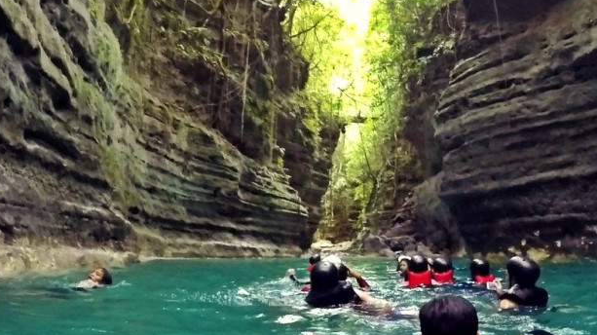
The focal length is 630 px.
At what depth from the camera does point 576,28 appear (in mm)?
12427

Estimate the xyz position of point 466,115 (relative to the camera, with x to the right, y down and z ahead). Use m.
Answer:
(3.82, -1.18, 13.89)

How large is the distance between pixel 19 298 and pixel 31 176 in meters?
3.02

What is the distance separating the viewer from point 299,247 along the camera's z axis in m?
20.9

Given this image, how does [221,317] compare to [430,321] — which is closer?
[430,321]

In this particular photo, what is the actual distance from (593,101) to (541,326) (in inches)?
275

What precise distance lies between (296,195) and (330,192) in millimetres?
14110

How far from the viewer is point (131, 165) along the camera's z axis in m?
13.1

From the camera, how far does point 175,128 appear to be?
15.3 m

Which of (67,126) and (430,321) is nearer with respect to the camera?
(430,321)

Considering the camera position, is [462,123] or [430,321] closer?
[430,321]

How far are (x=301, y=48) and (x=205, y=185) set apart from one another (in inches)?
448

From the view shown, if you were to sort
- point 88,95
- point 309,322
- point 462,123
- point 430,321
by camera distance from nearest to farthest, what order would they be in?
point 430,321 → point 309,322 → point 88,95 → point 462,123

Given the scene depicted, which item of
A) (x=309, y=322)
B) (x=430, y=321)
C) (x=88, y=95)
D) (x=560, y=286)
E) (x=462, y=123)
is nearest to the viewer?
(x=430, y=321)

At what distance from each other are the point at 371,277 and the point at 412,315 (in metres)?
6.10

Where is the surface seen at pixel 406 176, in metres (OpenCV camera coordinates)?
(3.90, 0.33, 22.37)

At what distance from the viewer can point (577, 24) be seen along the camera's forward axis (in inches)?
491

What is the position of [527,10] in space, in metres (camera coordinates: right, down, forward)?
(5.30, -3.64, 14.00)

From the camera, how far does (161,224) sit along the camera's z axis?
1415 cm

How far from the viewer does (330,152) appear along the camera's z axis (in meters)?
27.2

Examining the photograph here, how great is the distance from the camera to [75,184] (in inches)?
408

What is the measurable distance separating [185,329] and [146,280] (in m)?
3.61

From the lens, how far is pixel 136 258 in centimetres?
1227
